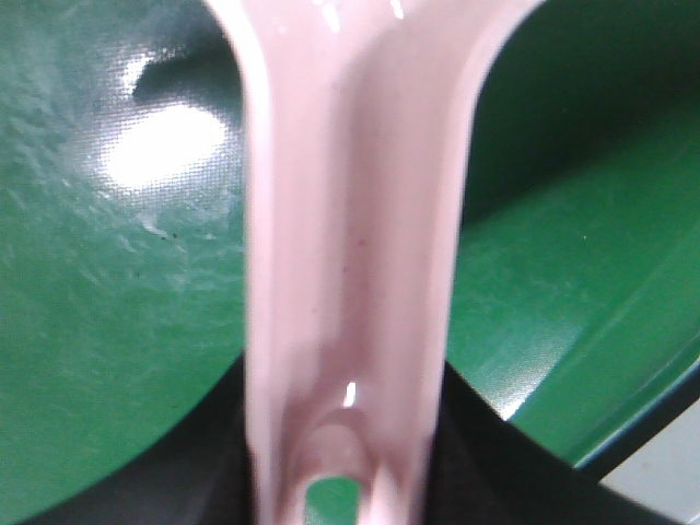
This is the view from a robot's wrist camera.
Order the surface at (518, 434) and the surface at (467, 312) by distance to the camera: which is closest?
the surface at (518, 434)

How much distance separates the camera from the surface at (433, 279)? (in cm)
10.1cm

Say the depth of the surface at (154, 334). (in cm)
17.5cm

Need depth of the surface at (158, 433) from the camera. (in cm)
20.1cm

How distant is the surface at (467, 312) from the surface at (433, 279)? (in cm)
8.3cm

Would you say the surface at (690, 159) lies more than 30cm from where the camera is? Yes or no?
no

